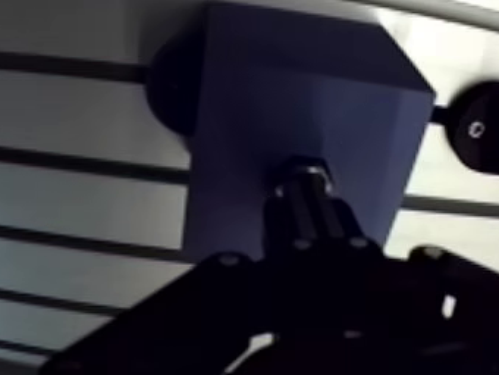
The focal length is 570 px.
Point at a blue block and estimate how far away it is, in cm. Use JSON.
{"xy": [314, 88], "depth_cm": 16.8}
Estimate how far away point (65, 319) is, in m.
0.324
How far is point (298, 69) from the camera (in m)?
0.167
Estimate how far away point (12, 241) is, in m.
0.294
